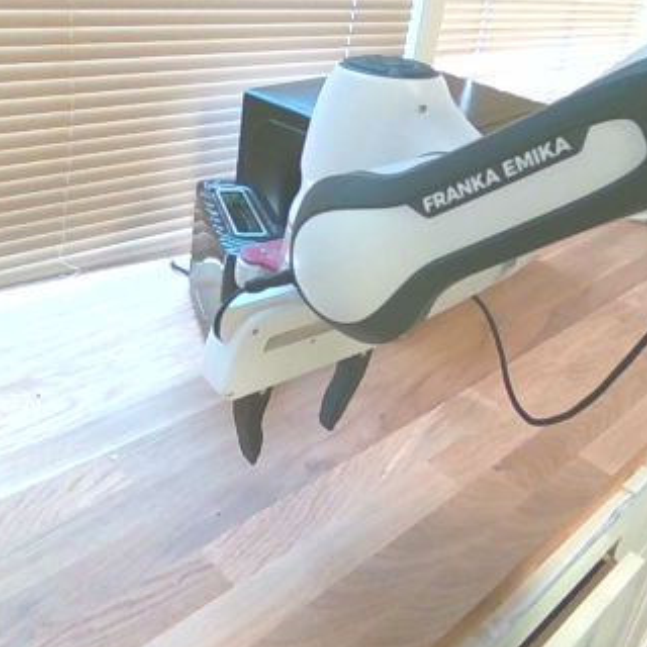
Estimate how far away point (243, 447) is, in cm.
67.6
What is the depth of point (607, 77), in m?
0.372
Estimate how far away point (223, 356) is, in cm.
57.7
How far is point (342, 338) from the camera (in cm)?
65.0
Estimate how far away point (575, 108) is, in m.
0.367
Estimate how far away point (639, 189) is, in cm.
35.8
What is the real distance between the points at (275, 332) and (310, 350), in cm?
4.7
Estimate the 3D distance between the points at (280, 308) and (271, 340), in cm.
3.0
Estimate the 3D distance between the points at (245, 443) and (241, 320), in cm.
15.3
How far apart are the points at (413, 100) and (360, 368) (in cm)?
28.0
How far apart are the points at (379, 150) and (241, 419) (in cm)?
26.6
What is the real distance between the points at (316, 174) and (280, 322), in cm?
11.2
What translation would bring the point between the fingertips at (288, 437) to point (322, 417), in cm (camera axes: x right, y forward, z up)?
2.9, 2.6, 1.2
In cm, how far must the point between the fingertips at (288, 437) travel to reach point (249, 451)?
5.1
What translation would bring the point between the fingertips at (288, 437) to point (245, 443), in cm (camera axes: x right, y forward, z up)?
-3.1, -4.1, 0.5
